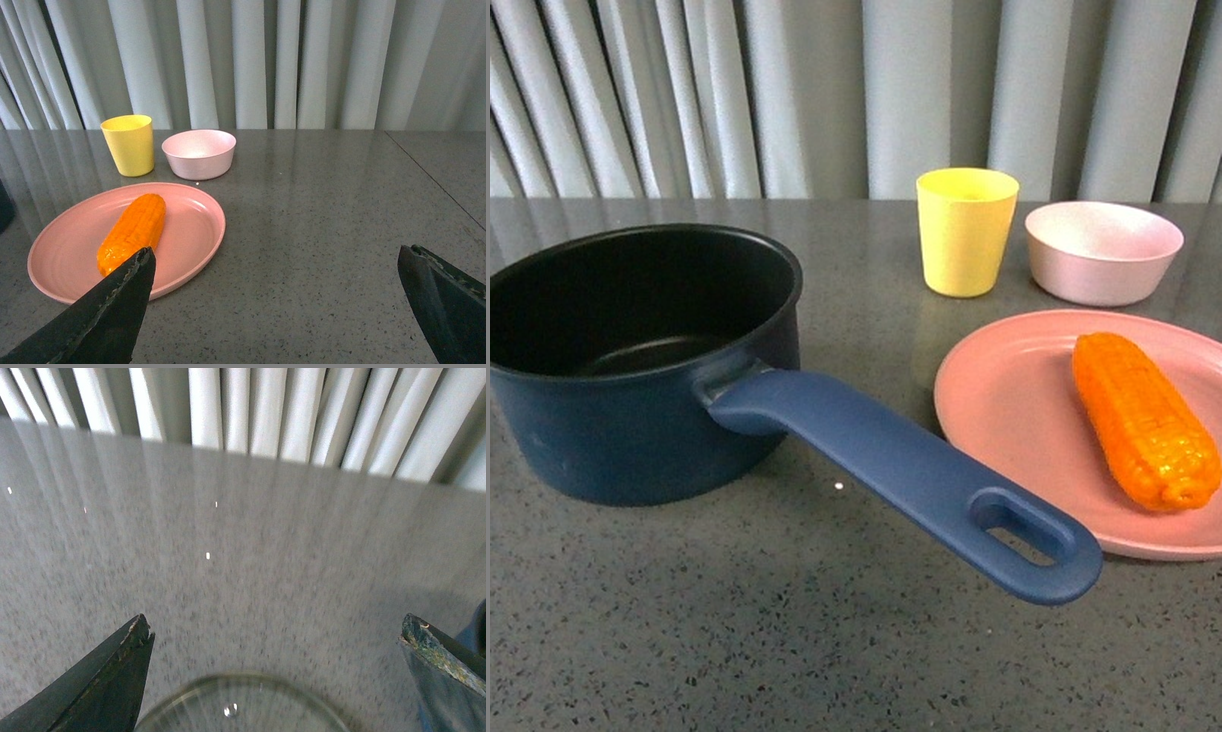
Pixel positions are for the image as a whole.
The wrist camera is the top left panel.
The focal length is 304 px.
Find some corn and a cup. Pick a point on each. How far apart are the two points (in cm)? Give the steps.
Corn: pixel (133, 230), depth ≈ 29.6 cm
Cup: pixel (128, 145), depth ≈ 46.0 cm
Difference in the image plane ≈ 12.5 cm
Depth difference = 46.0 − 29.6 = 16.4 cm
Distance = √(difference in the image plane² + depth difference²) = √(12.5² + 16.4²) = 20.6 cm
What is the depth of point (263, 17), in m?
0.578
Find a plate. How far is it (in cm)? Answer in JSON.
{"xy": [190, 235], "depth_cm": 35.5}
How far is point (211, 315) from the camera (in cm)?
26.7
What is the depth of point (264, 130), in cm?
68.7
